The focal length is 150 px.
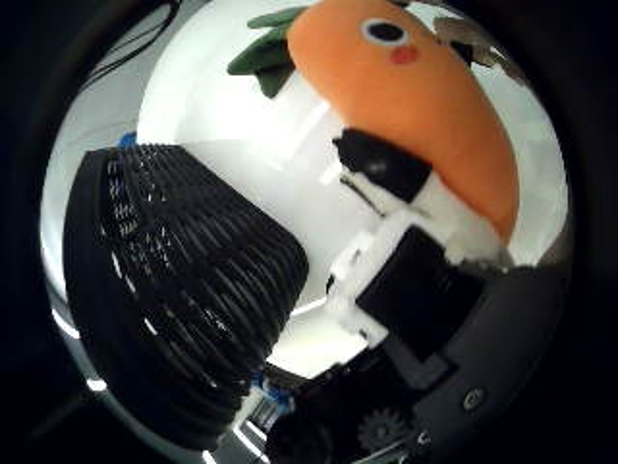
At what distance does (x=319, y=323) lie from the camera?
0.148m

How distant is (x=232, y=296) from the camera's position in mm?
52

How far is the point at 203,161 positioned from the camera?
4.93 inches

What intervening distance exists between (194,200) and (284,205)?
63mm

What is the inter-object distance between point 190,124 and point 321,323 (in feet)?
0.909

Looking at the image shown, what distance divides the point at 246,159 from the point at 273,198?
0.130 feet

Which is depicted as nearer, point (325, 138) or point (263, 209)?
point (325, 138)

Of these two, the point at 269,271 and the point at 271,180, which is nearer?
the point at 269,271

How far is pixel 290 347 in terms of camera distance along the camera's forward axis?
20.6 cm

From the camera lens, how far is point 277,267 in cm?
7.8

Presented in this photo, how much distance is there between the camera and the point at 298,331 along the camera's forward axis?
0.172 metres

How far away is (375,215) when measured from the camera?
3.34 inches

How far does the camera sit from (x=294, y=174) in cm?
9.6

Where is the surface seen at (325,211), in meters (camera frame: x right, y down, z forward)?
(0.013, -0.012, 0.097)

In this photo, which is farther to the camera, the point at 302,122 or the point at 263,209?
the point at 263,209

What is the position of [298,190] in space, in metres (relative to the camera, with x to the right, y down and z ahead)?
(-0.005, -0.027, 0.099)

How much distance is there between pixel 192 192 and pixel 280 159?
6.6 centimetres

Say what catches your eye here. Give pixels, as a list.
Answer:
- orange plush carrot toy (416, 97)
- black wire basket (174, 271)
